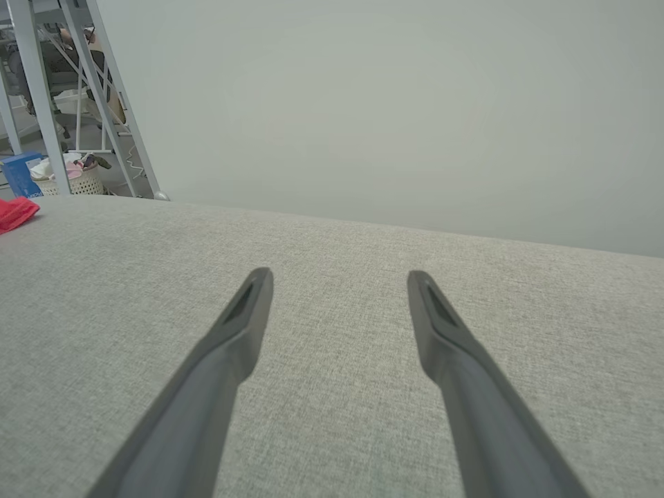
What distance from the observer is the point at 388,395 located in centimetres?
16.3

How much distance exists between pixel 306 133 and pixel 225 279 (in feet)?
1.154

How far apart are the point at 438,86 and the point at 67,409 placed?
0.471 metres

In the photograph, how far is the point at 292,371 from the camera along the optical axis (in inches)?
6.99

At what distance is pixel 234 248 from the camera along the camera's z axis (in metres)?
0.293

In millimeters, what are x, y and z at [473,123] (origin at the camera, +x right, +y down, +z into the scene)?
(181, -160, 434)

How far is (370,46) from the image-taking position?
433 millimetres

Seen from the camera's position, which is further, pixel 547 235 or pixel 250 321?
pixel 547 235

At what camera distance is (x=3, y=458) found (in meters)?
0.146

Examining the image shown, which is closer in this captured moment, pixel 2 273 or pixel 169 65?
pixel 2 273

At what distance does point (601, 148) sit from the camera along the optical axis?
0.394 metres

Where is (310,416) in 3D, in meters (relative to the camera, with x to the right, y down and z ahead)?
(-0.010, 0.077, 0.156)

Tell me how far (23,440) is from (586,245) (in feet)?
1.922

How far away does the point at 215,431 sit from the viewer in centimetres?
6.7

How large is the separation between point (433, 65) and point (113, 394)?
456mm

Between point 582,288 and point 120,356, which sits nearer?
point 120,356

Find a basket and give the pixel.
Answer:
[77,185]

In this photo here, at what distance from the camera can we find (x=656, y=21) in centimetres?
31.7
